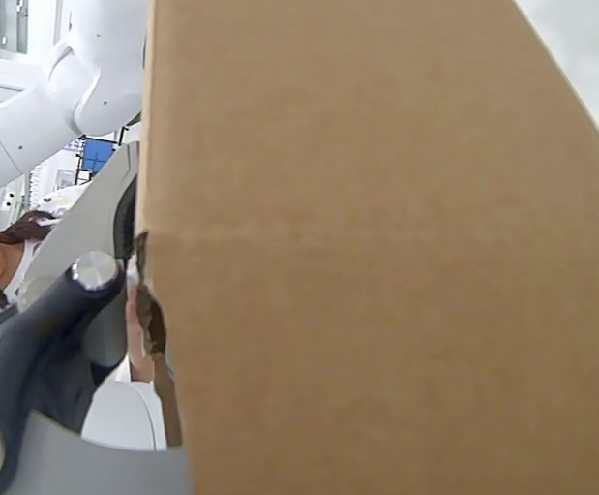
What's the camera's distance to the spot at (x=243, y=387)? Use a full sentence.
The z-distance from the camera to the spot at (x=243, y=387) is 6.1 cm.
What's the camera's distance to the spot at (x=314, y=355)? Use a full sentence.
The z-distance from the camera to the spot at (x=314, y=355) is 6.4 cm.
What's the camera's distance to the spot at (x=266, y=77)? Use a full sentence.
The z-distance from the camera to the spot at (x=266, y=77) is 7.8 cm.
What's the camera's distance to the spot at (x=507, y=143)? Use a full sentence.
The z-distance from the camera to the spot at (x=507, y=143) is 8.4 cm.
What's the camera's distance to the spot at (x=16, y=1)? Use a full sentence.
The z-distance from the camera to the spot at (x=16, y=1) is 492.7 cm.
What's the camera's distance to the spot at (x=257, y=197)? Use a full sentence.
The z-distance from the camera to the spot at (x=257, y=197) is 6.7 cm.
